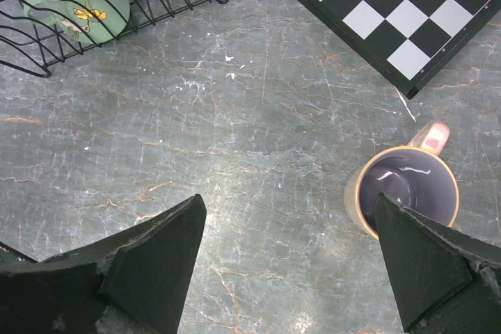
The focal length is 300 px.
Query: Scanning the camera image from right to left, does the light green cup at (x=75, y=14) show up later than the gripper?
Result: yes
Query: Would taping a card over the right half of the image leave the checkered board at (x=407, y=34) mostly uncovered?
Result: no
